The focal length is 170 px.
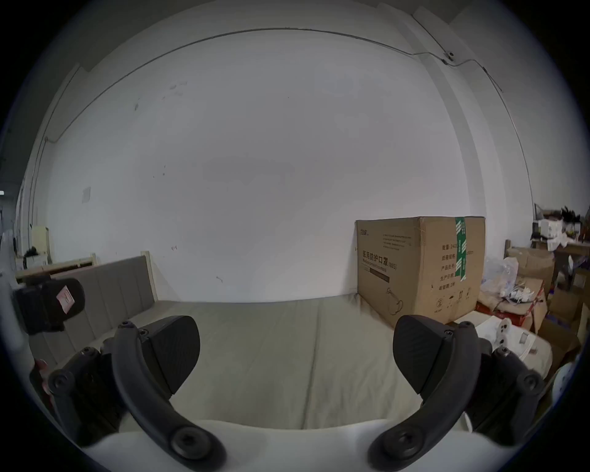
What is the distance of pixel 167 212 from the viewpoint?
1.011 metres

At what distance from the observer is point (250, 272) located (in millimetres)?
1071

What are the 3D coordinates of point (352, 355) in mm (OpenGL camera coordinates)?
(206, -430, -513)

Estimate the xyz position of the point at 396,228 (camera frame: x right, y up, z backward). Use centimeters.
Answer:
(43.1, 3.2, -66.0)

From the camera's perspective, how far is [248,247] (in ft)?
3.489

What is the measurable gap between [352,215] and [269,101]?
1.013 metres

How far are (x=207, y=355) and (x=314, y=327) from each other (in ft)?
1.589

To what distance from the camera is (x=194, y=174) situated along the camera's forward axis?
39.78 inches

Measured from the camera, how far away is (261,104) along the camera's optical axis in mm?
1003

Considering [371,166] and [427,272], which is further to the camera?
[371,166]

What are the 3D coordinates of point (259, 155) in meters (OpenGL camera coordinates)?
(-0.229, 0.517, -1.032)

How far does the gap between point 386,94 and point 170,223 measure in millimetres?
1986

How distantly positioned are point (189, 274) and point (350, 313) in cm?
105.1

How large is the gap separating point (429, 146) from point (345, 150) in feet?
2.816

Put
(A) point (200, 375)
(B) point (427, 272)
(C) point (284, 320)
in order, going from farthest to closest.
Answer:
(C) point (284, 320) > (B) point (427, 272) > (A) point (200, 375)

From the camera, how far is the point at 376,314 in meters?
0.786

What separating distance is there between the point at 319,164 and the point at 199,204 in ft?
2.713

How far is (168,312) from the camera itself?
840mm

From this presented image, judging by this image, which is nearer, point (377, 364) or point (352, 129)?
point (377, 364)

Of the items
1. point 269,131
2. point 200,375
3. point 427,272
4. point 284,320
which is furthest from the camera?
point 269,131

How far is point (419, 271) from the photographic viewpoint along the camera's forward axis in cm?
51.6

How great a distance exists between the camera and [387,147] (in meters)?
1.073

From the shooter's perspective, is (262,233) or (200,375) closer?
(200,375)
